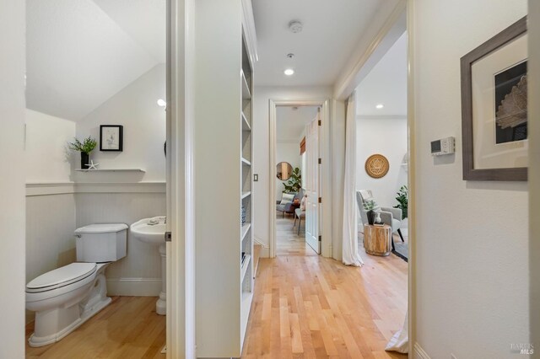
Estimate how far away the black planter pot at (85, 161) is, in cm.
213.1
